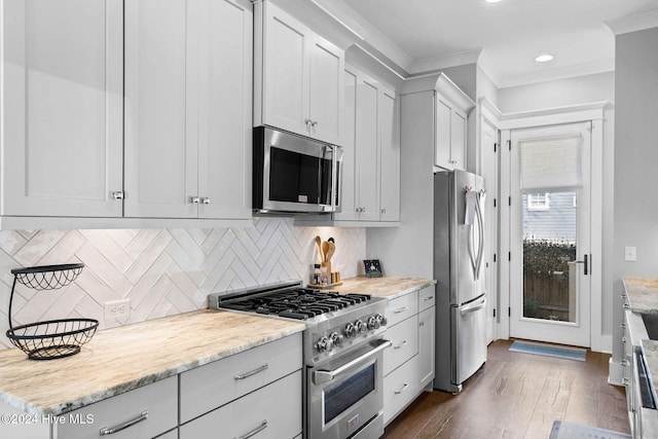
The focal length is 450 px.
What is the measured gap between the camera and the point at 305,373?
2.07 metres

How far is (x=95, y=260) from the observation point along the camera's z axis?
188 centimetres

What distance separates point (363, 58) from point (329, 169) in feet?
3.33

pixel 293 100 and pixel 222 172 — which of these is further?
pixel 293 100

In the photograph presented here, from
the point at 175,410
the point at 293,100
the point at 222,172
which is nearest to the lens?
the point at 175,410

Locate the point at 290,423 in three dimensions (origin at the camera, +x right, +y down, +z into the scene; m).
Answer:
(-0.17, 0.90, 1.98)

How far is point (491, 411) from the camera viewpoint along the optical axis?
10.7 feet

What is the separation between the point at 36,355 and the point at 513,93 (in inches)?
207

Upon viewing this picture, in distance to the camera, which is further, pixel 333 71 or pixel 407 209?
pixel 407 209

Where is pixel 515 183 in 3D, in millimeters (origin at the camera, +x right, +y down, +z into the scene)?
(2182, -421, 5223)

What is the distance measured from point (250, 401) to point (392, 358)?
144 centimetres

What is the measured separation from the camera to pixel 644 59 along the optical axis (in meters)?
3.60

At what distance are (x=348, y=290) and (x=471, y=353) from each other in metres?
1.43

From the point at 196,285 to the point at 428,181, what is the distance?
2.14m

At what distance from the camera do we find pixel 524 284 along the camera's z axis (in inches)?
204

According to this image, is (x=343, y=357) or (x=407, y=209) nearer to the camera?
(x=343, y=357)

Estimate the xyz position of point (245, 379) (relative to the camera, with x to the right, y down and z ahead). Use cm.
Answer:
(-32, 62, 172)

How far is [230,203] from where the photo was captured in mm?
2115

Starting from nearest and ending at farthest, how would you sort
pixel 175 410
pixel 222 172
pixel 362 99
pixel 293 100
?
1. pixel 175 410
2. pixel 222 172
3. pixel 293 100
4. pixel 362 99

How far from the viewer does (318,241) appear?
334cm

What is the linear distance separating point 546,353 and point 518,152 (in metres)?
2.25

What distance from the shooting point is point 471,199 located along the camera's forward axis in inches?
146

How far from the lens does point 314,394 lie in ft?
6.80
